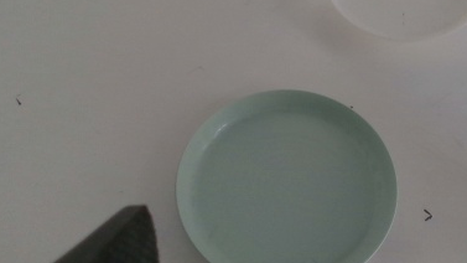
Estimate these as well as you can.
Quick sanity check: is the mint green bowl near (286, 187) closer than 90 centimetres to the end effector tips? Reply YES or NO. YES
